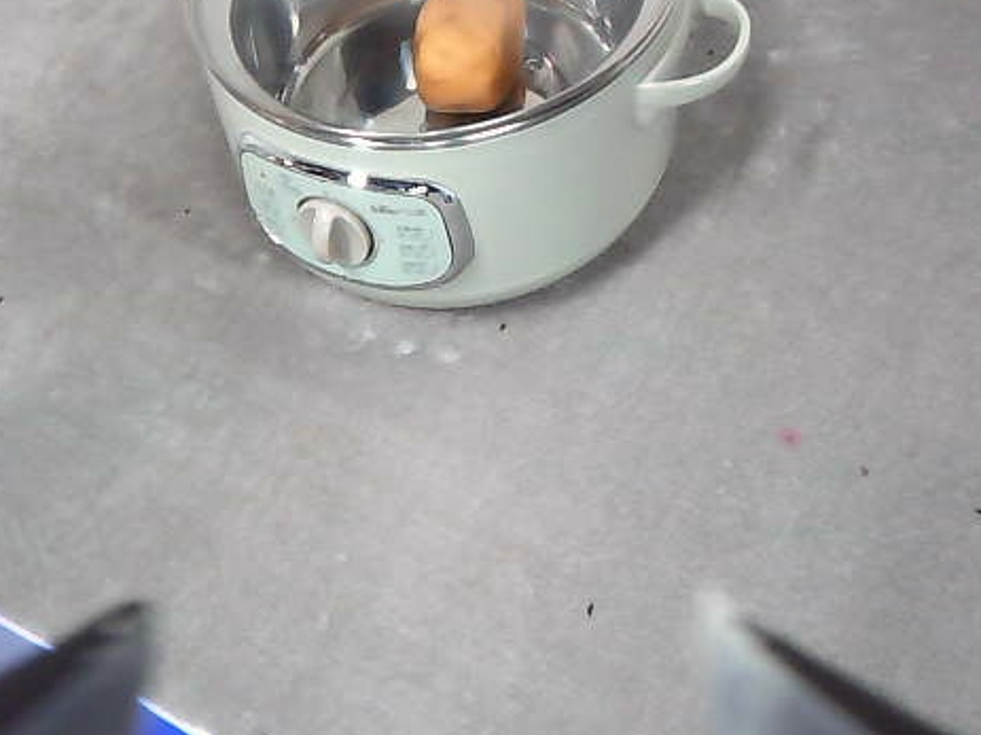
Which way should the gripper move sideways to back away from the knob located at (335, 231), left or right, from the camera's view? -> right
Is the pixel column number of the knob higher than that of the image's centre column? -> no
